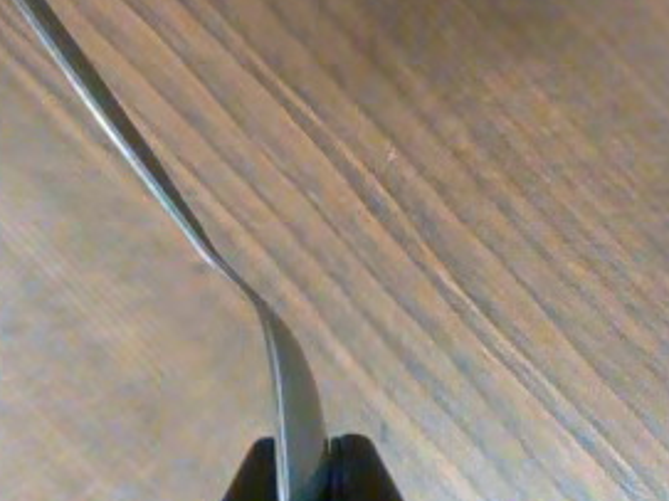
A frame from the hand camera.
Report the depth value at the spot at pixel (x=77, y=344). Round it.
about 15 centimeters
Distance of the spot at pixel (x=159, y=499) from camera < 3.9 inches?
nope
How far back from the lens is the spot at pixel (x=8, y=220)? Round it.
about 15 centimeters
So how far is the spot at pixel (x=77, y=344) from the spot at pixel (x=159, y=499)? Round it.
about 3 centimeters
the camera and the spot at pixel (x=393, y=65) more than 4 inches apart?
yep
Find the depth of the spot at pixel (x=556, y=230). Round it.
about 13 centimeters
